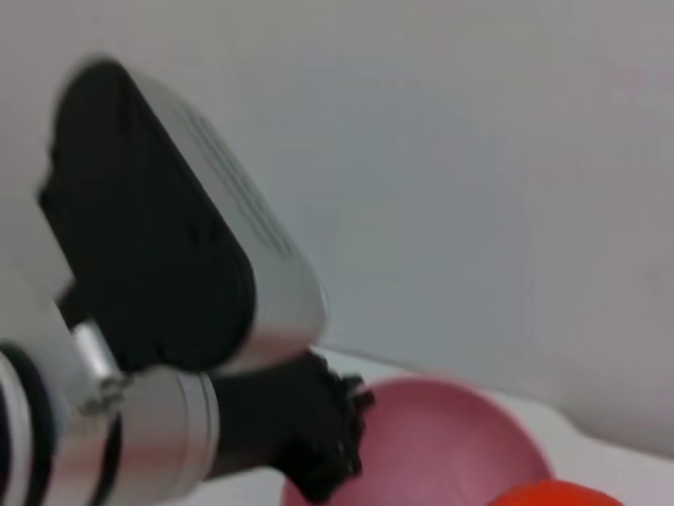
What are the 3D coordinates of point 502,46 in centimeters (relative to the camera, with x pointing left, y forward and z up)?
(-9.9, 39.9, 12.9)

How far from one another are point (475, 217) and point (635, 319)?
0.135 meters

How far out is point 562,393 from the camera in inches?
21.41

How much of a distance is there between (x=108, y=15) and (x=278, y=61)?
191mm

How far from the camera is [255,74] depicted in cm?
53.6

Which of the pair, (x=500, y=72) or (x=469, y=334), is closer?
(x=500, y=72)

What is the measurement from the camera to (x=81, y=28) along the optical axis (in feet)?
2.044

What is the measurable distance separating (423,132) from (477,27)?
0.090 metres

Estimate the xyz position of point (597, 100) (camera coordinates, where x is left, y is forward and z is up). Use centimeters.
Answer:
(-15.1, 38.3, 9.2)

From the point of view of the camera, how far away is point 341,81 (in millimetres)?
489

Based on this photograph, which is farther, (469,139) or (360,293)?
(360,293)

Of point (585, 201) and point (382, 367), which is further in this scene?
point (382, 367)

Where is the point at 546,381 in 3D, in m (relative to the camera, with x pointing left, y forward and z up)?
(-0.172, 0.547, -0.108)

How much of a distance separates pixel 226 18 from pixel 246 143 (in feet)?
0.371

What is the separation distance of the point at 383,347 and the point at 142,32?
1.240 ft

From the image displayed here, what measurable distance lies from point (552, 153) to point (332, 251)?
251 millimetres

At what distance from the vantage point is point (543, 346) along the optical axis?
20.76 inches

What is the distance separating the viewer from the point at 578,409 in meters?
0.543

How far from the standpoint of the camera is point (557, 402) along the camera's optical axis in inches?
21.76

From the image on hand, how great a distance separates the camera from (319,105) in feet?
1.692

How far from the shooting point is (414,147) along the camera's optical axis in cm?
48.5
